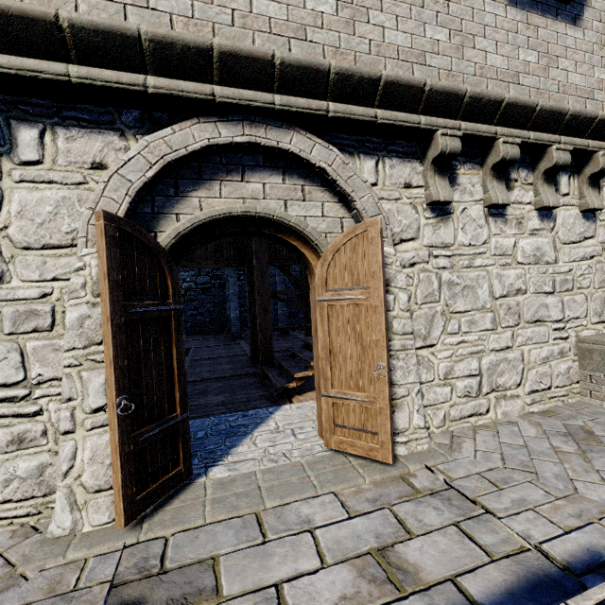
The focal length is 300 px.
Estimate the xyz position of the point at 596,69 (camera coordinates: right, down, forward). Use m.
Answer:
(4.38, -3.47, 4.50)

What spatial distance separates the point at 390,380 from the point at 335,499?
141 centimetres

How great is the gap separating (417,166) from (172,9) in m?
3.12

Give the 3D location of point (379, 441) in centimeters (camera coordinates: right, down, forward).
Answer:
(84, 152, 329)

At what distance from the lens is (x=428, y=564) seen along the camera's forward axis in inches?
85.8

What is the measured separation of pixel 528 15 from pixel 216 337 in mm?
15712

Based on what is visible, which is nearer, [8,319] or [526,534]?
[526,534]

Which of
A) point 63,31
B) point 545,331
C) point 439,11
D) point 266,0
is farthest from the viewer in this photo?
point 545,331

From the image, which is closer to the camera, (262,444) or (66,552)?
(66,552)

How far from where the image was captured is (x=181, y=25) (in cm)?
281

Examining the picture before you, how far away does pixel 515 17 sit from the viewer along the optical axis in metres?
4.03

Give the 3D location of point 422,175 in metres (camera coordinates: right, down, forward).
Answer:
(1.60, -1.70, 4.04)

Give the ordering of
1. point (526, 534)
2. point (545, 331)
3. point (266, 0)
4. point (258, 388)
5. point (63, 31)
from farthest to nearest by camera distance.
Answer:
point (258, 388), point (545, 331), point (266, 0), point (63, 31), point (526, 534)

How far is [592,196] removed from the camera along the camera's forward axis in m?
4.86

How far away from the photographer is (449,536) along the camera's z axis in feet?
7.92

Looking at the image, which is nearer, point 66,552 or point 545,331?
point 66,552

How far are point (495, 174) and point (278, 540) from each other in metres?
5.09

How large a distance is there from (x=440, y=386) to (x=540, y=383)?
6.14ft

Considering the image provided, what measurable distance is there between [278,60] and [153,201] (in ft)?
6.26

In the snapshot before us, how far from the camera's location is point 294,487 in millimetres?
3074

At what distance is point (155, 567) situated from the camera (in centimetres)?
228

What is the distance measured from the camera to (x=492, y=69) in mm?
3916

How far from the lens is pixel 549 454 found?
3.45m
